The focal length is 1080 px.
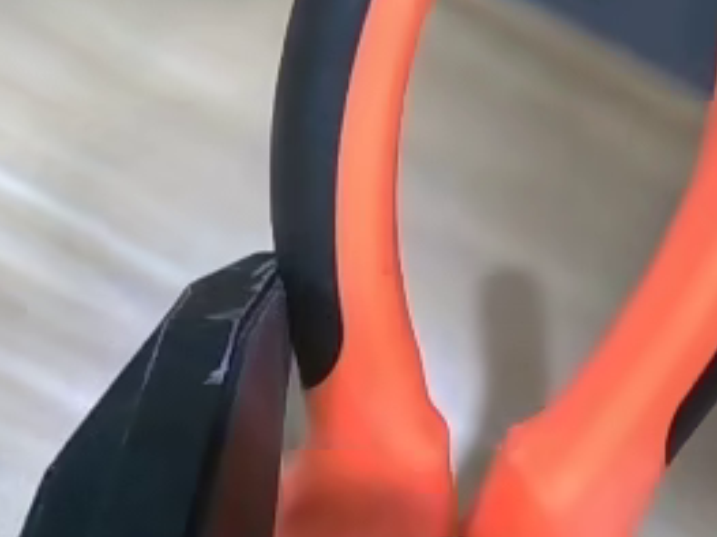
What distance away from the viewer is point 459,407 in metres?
0.22

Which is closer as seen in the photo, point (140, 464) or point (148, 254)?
point (140, 464)

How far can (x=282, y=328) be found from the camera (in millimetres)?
118

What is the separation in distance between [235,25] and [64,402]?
8.9 centimetres

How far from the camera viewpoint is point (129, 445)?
0.09 metres

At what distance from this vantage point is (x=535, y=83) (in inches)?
9.57

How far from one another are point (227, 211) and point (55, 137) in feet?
0.13

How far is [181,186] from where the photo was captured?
0.23 meters

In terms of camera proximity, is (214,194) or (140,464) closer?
(140,464)

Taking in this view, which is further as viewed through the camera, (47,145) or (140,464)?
(47,145)

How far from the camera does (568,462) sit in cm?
11.7

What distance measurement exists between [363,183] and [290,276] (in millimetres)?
13

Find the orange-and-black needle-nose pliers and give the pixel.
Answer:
(372, 344)

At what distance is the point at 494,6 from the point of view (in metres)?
0.25

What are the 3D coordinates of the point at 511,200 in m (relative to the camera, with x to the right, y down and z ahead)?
(0.033, -0.015, 0.234)

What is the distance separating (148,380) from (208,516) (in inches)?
0.71

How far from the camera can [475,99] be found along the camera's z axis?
0.24m

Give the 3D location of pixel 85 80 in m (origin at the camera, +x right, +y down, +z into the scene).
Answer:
(-0.058, -0.041, 0.236)
